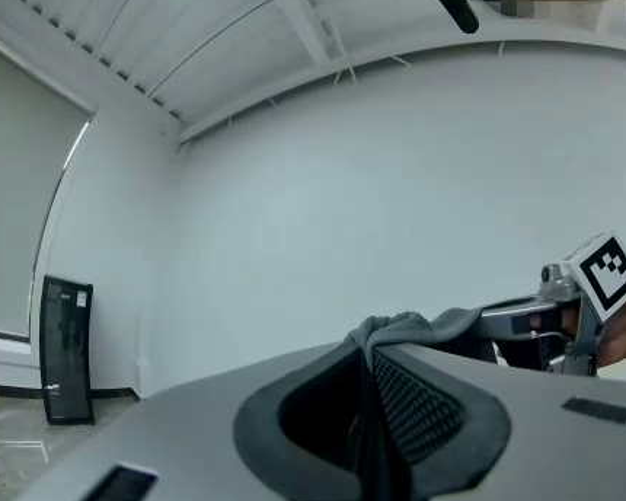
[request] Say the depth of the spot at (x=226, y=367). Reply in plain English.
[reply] Estimated at 1.26 meters.
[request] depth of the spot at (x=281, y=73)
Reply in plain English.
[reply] It's about 1.41 meters away.
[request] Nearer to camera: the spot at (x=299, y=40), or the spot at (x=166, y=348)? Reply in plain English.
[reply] The spot at (x=299, y=40) is nearer.
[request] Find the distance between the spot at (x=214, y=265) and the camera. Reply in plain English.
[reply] About 1.50 meters from the camera.
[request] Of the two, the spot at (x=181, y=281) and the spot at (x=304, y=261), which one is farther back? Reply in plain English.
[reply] The spot at (x=181, y=281) is the more distant one.
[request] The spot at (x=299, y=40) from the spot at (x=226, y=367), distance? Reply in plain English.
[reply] Somewhere around 2.19 meters.
